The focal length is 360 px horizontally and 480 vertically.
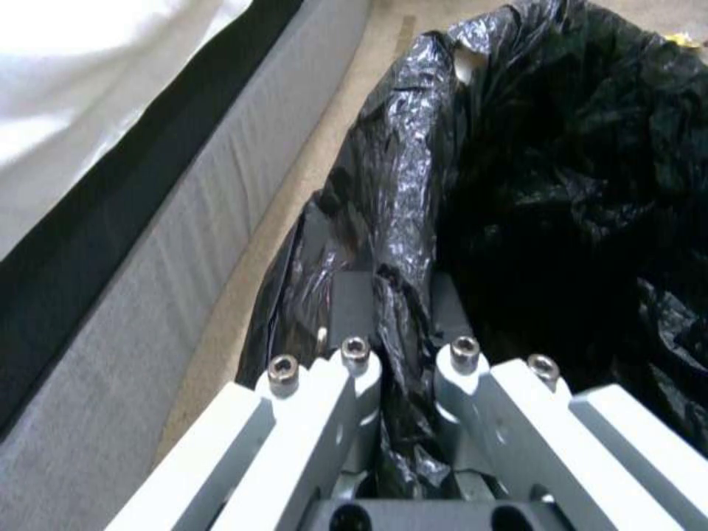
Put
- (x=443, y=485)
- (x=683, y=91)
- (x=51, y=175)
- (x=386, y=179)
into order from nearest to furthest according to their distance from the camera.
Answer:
(x=443, y=485)
(x=386, y=179)
(x=683, y=91)
(x=51, y=175)

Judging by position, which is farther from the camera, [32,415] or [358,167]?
[32,415]

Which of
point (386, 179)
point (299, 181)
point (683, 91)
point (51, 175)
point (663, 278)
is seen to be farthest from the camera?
point (299, 181)

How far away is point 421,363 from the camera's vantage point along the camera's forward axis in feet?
0.324

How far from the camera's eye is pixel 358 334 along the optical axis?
0.101m

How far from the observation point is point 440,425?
9.6 cm

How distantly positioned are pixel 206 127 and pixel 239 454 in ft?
1.573

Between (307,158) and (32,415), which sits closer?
(32,415)

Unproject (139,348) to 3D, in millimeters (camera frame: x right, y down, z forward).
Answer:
(-239, 70, 399)

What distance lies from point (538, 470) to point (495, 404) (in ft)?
0.045

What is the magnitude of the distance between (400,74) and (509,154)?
0.071 m

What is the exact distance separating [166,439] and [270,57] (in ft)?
1.611

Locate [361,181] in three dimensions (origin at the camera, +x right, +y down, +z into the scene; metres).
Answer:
(0.003, -0.024, 0.139)

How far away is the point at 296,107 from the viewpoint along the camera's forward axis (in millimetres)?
747

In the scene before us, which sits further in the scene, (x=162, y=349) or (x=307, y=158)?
(x=307, y=158)

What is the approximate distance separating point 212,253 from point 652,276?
1.644 ft

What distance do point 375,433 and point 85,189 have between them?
13.04 inches

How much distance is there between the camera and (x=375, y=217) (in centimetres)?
12.1

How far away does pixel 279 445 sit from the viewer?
0.230 feet

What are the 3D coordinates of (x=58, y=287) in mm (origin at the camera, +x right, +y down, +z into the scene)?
(-246, 14, 297)

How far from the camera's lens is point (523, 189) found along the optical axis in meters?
0.185

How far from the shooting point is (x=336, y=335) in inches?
3.97

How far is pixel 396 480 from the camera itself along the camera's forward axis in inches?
3.65
